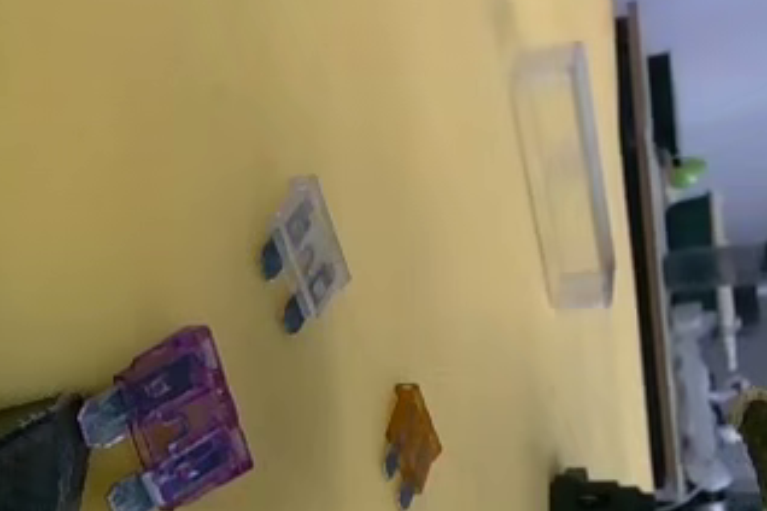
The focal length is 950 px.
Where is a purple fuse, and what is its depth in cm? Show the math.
Position in the image: (170, 401)
Edge pixels: (138, 359), (190, 499)
Size in pixels = √((190 − 138)² + (499 − 359)²) = 149 px
True size ≈ 1.6 cm
Distance from the camera = focal length × true size / size in pixels = 950 × 1.6 / 149 = 10.2 cm
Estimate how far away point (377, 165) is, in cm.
18.7
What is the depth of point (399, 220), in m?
0.195
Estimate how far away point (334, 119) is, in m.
0.168
